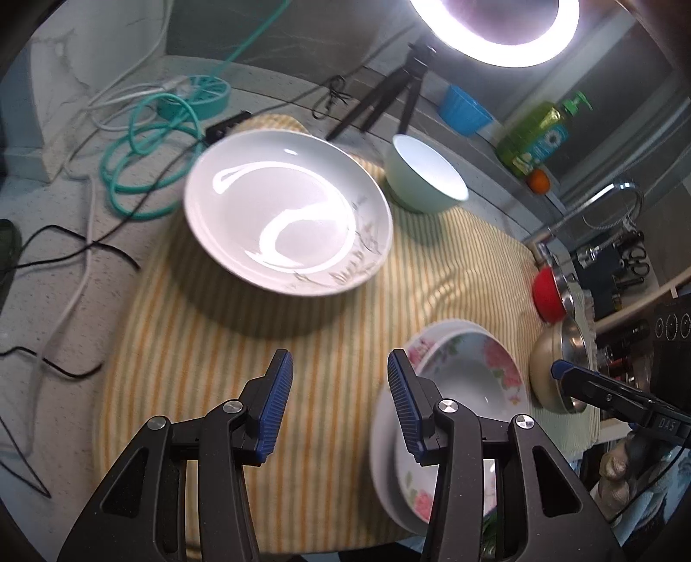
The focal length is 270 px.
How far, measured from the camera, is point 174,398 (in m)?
0.131

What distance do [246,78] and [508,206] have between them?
23.18 inches

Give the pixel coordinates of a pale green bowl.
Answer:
(426, 174)

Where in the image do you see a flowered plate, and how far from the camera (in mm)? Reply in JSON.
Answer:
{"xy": [475, 381], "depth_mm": 223}

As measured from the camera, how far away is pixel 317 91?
0.344m

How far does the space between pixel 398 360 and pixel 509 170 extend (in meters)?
0.557

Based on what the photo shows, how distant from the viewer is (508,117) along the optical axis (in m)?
0.431

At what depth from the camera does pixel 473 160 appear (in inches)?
17.04

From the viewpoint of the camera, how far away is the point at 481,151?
0.418 m

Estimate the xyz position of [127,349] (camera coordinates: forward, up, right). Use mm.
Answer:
(126, -40, -138)

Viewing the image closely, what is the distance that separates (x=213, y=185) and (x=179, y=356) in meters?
0.132

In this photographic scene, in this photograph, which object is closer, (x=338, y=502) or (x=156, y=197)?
(x=338, y=502)

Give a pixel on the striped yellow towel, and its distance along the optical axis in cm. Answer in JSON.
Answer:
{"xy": [242, 346], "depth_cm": 16.4}

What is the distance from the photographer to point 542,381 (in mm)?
241

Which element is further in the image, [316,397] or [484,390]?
[484,390]

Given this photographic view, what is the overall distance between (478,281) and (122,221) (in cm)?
39.0

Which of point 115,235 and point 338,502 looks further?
point 115,235

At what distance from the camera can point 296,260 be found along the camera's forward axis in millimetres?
203

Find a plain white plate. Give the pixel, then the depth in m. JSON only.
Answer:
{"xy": [288, 212], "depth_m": 0.219}

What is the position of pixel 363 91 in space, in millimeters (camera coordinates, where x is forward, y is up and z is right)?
(347, 317, 36)

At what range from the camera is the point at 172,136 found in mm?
238
